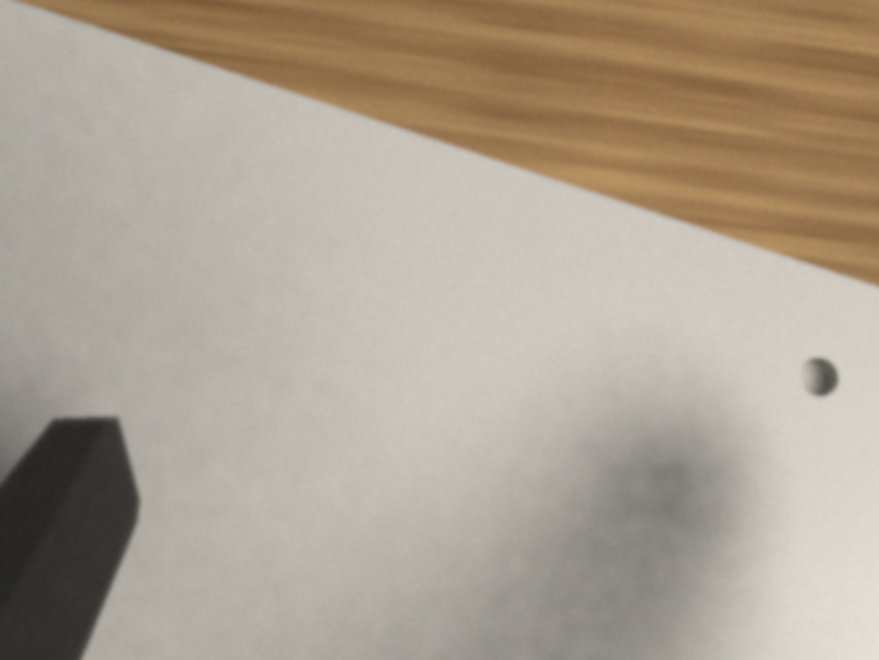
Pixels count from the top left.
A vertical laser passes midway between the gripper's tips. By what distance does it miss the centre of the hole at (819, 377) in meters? 0.038
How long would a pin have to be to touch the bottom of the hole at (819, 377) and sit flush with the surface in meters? 0.003
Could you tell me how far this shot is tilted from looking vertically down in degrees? 13
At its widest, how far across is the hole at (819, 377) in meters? 0.005
